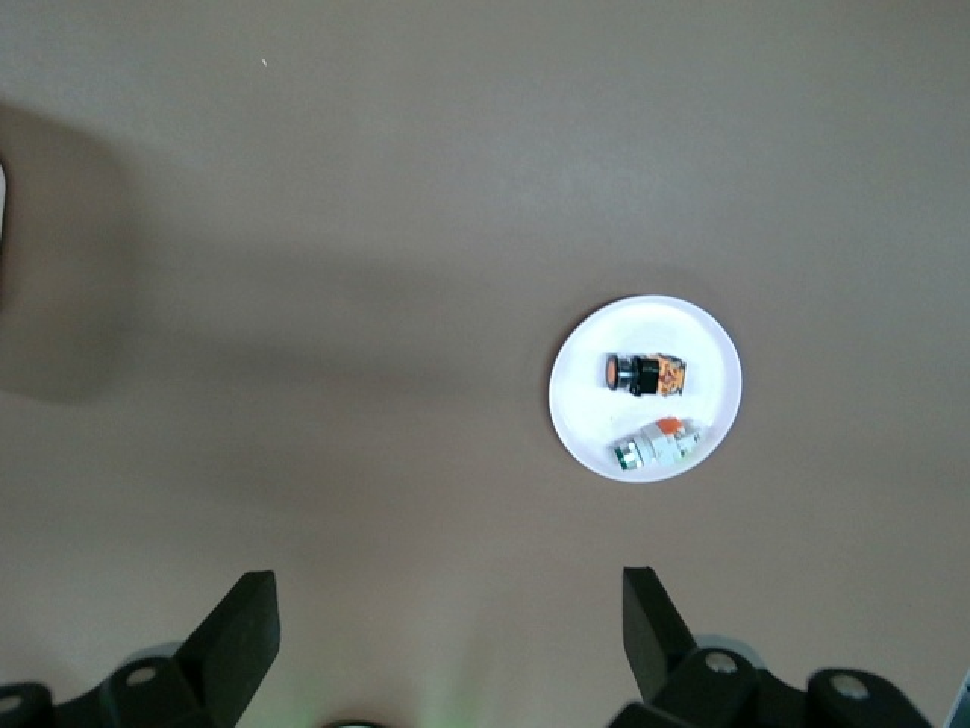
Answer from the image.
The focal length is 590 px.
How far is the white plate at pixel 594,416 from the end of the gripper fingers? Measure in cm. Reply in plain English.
roughly 42.5 cm
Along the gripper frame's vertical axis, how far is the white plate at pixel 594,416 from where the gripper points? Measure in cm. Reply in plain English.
It's 3.6 cm down.
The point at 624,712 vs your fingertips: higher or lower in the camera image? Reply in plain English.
The point at 624,712 is lower in the camera image.
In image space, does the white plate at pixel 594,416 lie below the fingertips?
No.
